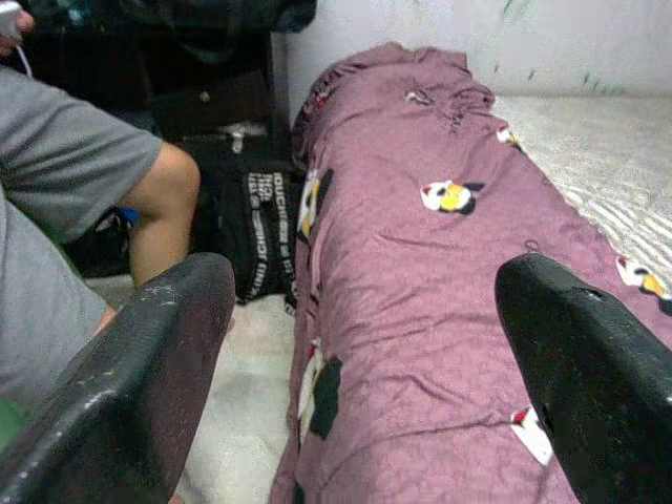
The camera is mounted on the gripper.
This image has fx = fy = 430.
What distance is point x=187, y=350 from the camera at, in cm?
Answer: 7.3 centimetres
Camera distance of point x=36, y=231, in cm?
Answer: 50.8 centimetres
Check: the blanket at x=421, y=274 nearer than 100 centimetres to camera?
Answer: yes
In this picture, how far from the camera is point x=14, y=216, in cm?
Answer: 48.9 centimetres
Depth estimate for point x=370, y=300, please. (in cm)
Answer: 58.3 centimetres
